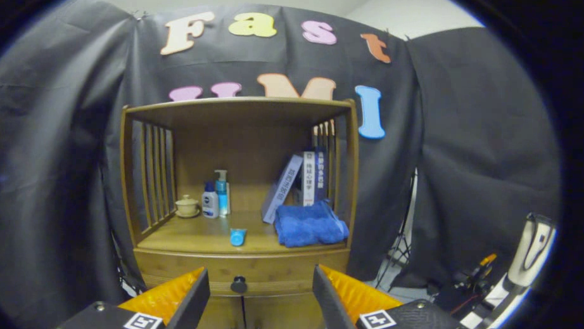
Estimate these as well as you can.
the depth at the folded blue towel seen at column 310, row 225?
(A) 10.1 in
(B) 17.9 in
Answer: (B)
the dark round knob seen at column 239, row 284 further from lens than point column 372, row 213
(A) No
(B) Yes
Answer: (A)
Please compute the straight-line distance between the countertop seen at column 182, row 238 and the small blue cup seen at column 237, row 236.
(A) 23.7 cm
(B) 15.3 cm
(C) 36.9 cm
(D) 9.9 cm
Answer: (B)
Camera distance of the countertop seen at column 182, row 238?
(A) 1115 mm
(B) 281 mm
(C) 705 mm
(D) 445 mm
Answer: (D)
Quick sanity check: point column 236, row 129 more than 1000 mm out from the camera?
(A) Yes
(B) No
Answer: (B)
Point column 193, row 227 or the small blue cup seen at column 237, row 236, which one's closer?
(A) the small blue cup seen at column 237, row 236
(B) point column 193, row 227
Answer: (A)
